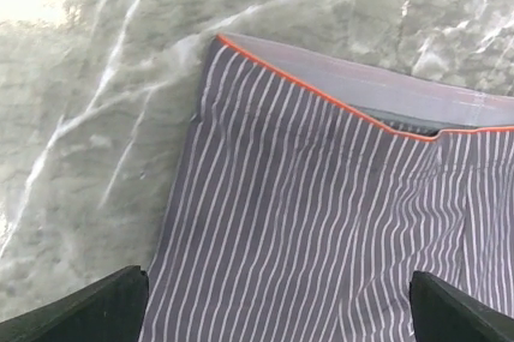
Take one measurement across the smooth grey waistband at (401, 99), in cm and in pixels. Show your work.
Real size ≈ 2.1 cm
Opposite edges: (398, 114), (406, 76)
Size in pixels = √((406 - 398)² + (114 - 76)²) = 39 px
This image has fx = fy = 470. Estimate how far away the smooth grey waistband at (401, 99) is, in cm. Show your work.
Distance from the camera = focal length × real size / size in pixels = 470 × 2.1 / 39 = 25.3 cm
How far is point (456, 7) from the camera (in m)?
0.266
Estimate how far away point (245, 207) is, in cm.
24.6
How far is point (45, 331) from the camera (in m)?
0.090
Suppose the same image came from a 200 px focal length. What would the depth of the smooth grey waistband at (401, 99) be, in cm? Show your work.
Distance from the camera = focal length × real size / size in pixels = 200 × 2.1 / 39 = 10.8 cm
